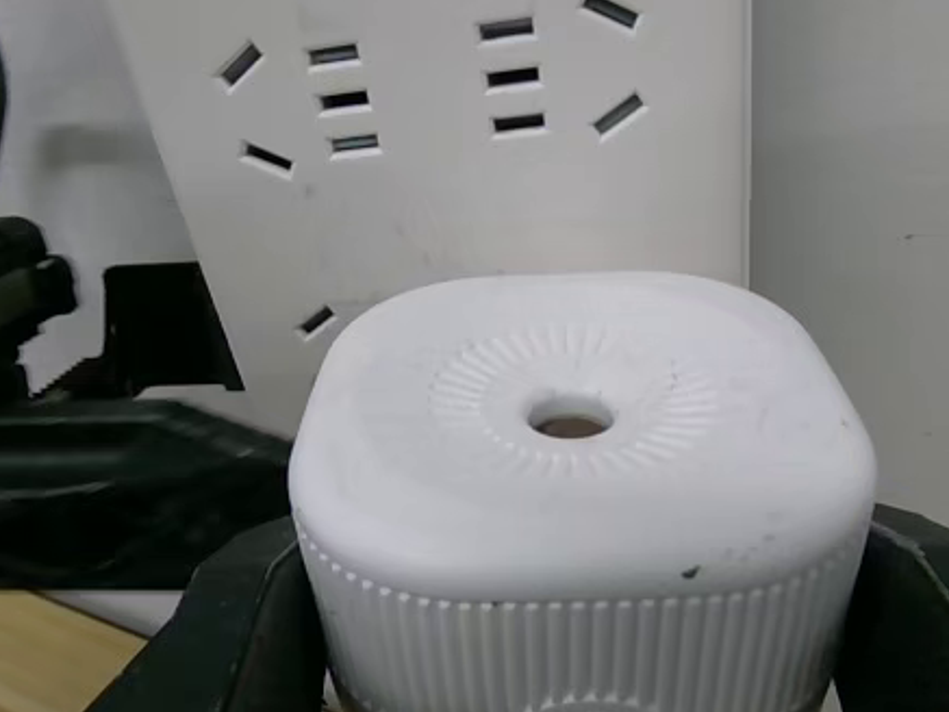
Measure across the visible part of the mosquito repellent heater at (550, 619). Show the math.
Real size ≈ 4.9 cm
Endpoints: (322, 627), (845, 609)
Size in pixels = sqrt((845 - 322)^2 + (627 - 609)^2) = 523 px
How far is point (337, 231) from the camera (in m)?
0.125
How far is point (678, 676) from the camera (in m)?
0.074
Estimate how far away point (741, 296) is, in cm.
10.3
